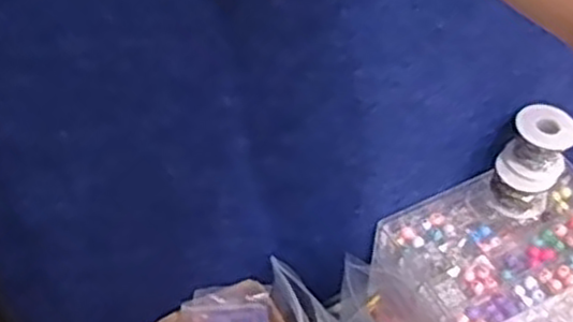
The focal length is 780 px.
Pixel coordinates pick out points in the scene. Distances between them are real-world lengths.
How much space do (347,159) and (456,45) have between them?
0.13 m

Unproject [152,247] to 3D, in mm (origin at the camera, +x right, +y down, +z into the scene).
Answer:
(-105, 68, 610)

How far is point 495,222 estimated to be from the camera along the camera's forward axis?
780 mm

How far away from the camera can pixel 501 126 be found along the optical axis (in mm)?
751

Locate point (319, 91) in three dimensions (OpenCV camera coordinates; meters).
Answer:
(0.024, -0.051, 0.571)

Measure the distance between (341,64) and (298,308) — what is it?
0.769 feet

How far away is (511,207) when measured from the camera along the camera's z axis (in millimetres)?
747

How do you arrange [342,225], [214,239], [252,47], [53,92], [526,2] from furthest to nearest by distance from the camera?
[342,225], [214,239], [252,47], [53,92], [526,2]

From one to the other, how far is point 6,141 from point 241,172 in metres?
0.19

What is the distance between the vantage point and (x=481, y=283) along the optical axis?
739 millimetres

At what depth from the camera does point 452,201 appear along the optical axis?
798mm

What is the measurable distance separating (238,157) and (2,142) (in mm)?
182

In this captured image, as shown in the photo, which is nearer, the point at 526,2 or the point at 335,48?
the point at 526,2

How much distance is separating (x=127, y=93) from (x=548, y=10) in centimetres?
26.0

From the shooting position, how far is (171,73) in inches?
19.34

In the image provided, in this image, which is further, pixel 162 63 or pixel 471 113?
pixel 471 113

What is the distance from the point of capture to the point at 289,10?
19.52 inches

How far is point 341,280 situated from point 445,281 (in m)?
0.10

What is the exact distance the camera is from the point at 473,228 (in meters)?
0.78

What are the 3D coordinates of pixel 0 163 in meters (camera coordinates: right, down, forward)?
(-0.175, 0.002, 0.468)

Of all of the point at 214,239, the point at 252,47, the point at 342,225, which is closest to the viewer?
the point at 252,47

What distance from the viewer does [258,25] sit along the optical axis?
0.49 m

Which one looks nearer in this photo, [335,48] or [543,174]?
[335,48]
